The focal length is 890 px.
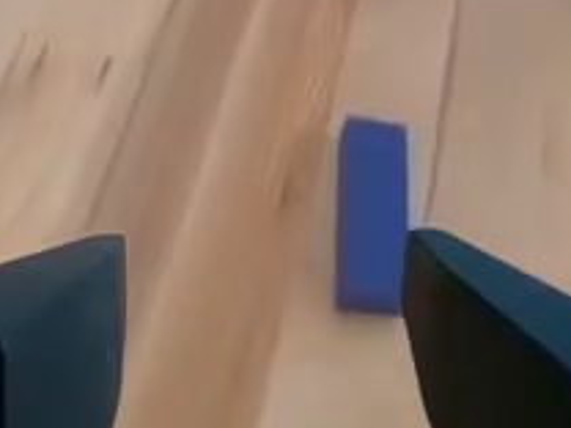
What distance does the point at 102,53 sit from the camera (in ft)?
1.19

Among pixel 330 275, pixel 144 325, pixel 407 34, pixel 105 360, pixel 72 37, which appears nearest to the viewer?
pixel 105 360

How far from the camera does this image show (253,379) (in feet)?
1.01

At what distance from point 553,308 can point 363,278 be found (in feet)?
0.78

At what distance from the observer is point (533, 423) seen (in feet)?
0.26

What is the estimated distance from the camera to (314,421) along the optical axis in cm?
30.6

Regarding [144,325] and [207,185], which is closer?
[144,325]

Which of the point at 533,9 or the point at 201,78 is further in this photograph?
the point at 533,9

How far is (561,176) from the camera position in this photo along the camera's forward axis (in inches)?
14.88

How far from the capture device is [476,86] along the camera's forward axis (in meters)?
0.39

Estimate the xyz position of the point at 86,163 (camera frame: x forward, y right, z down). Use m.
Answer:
(0.335, -0.077, -0.019)

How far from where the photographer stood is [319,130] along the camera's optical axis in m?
0.36

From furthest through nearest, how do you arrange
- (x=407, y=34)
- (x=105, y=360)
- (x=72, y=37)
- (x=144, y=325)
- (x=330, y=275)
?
(x=407, y=34) → (x=72, y=37) → (x=330, y=275) → (x=144, y=325) → (x=105, y=360)

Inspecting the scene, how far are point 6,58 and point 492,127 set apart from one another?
204mm

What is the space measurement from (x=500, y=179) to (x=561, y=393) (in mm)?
305

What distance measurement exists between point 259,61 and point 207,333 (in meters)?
0.12

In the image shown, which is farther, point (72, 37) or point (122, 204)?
point (72, 37)

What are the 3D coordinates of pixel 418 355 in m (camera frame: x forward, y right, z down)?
(0.104, 0.014, 0.015)

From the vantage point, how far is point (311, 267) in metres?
0.33

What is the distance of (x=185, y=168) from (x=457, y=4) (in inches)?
6.29

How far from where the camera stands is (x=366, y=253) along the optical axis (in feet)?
1.07

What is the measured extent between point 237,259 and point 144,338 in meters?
0.05

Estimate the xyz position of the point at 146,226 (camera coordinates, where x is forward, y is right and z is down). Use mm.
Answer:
(328, -52, 4)
